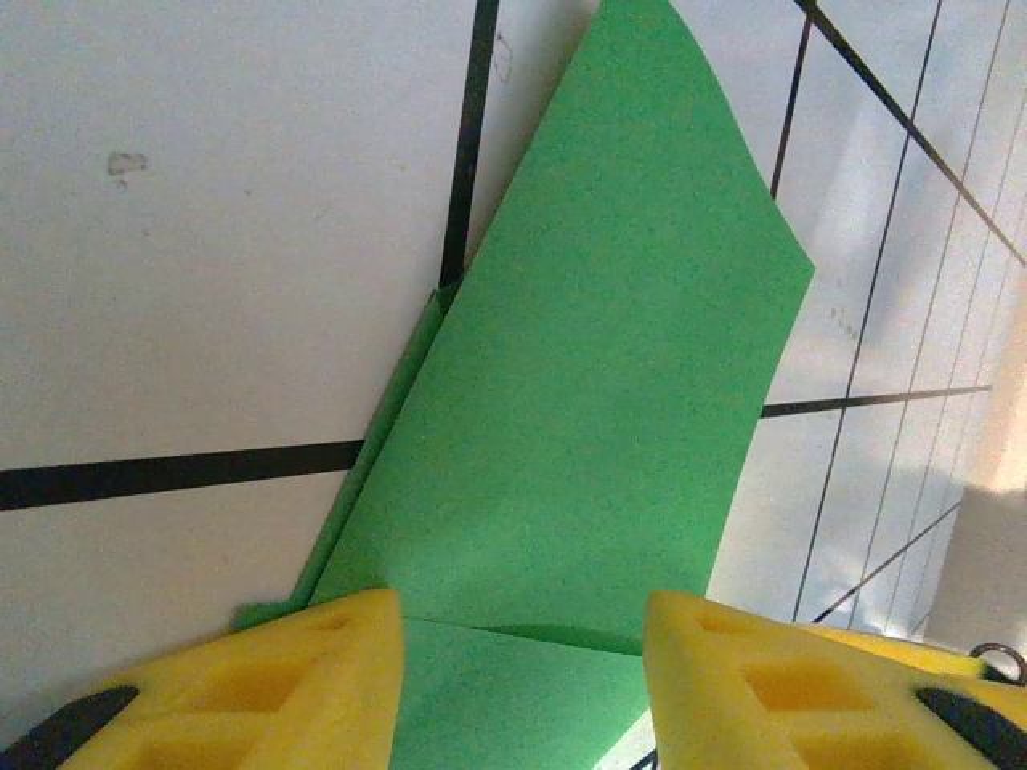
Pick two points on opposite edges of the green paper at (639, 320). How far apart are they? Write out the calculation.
Physical size ~ 10.2 cm
Edges: (490, 628), (734, 126)
Size in pixels = sqrt((734 - 490)**2 + (628 - 126)**2) = 558 px
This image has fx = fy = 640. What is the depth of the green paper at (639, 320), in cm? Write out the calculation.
Distance from the camera = focal length * physical size / size in pixels = 640 * 10.2 / 558 = 11.7 cm
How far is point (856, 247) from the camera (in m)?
0.208
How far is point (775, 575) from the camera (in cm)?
22.5
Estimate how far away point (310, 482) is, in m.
0.082
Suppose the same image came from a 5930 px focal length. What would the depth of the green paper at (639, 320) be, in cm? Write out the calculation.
Distance from the camera = focal length * physical size / size in pixels = 5930 * 10.2 / 558 = 108.4 cm
